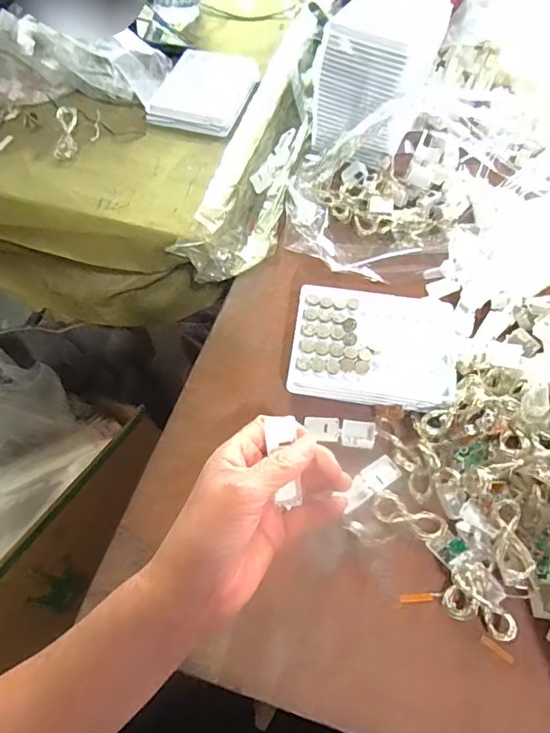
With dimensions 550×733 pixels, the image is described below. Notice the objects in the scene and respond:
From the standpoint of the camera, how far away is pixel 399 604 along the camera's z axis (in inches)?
12.73

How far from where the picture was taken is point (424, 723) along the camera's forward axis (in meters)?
0.294

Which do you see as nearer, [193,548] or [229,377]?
[193,548]

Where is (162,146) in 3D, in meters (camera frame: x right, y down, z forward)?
(-0.123, -0.241, 0.537)

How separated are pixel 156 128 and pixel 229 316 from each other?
0.262 metres

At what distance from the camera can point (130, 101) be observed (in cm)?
56.7

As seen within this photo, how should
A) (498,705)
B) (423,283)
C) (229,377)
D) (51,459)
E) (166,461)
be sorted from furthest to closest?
(51,459), (423,283), (229,377), (166,461), (498,705)

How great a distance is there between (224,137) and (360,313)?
0.279 metres

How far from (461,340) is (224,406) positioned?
20.9 centimetres

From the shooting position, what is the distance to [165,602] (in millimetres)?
247

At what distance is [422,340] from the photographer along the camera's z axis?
0.413 m

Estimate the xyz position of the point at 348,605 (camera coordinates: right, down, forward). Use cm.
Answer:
(4.9, 15.8, 32.4)

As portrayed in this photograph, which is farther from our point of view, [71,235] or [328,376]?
[71,235]

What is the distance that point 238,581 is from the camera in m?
0.268

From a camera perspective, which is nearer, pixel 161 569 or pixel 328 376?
pixel 161 569

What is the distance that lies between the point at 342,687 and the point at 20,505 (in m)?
0.504

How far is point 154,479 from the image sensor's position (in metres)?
0.369

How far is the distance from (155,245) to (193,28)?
429 millimetres

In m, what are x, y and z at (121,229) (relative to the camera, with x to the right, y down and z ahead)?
(-0.143, -0.128, 0.457)

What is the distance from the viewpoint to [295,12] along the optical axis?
71.1 centimetres

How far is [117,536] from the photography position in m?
0.347

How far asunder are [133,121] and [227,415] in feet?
1.240

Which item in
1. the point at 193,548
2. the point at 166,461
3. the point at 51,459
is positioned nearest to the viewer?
the point at 193,548
